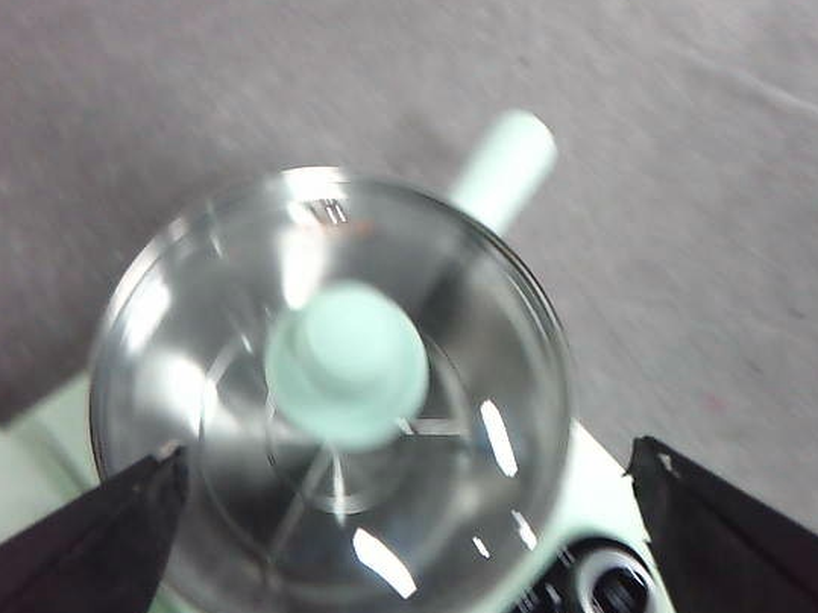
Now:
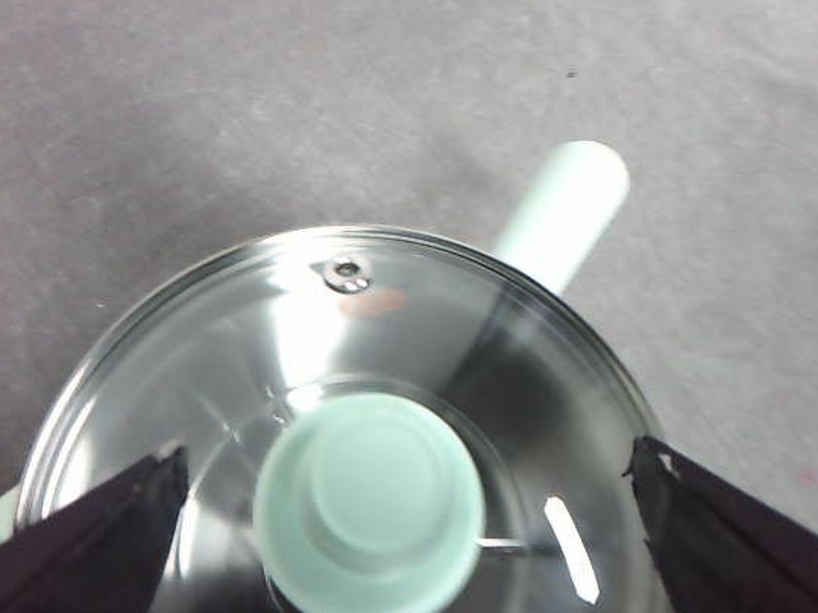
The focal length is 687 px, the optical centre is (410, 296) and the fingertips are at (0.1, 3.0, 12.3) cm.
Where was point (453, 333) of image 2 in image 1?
[414, 258]
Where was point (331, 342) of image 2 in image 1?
[319, 266]
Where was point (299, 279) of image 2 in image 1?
[294, 214]
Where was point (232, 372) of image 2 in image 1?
[242, 290]
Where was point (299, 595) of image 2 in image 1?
[302, 419]
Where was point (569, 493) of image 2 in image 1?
[500, 396]
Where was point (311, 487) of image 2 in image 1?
[311, 341]
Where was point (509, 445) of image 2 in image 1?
[458, 358]
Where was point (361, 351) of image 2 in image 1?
[343, 273]
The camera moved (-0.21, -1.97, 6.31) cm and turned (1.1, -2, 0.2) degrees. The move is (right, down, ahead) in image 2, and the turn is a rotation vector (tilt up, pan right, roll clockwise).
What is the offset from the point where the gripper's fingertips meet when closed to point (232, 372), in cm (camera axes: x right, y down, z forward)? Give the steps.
Match in image 1: (242, 290)
Lens distortion: small
Corrected for the turn = (242, 290) rotated by (-1.1, 2, -0.2) degrees = (267, 304)
Parallax in y = 304 - 372 = -68 px
Pixels from centre = 304 - 296 = 8 px
Depth = (focal length × move down - pixels from centre × move ahead) / parallax = (687 × (-1.97) - 8 × 6.31) / (-68) = (-1353.39 - 50.48) / (-68) = -1403.87 / (-68) = 20.6 cm
Right of the camera = (x - centre x) × depth / focal length = (232 - 410) × 20.6 / 687 = -5.3 cm
Down from the camera = (y - centre y) × depth / focal length = (372 - 296) × 20.6 / 687 = 2.3 cm
Offset = (right, down, depth) - fingertips = (-5.3, 2.3, 20.6) - (0.1, 3.0, 12.3) = (-5.4, -0.7, 8.3) cm
Would the fingertips close on that exact spot? no
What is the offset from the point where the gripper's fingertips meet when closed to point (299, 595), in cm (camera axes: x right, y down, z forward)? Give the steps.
Match in image 1: (302, 419)
Lens distortion: small
Corrected for the turn = (302, 419) rotated by (-1.1, 2, -0.2) degrees = (327, 432)
Parallax in y = 432 - 595 = -163 px
Pixels from centre = 432 - 296 = 136 px
Depth = (focal length × move down - pixels from centre × move ahead) / parallax = (687 × (-1.97) - 136 × 6.31) / (-163) = (-1353.39 - 858.16) / (-163) = -2211.55 / (-163) = 13.6 cm
Right of the camera = (x - centre x) × depth / focal length = (299 - 410) × 13.6 / 687 = -2.2 cm
Down from the camera = (y - centre y) × depth / focal length = (595 - 296) × 13.6 / 687 = 5.9 cm
Offset = (right, down, depth) - fingertips = (-2.2, 5.9, 13.6) - (0.1, 3.0, 12.3) = (-2.3, 2.9, 1.3) cm
Would the fingertips close on that exact spot? no
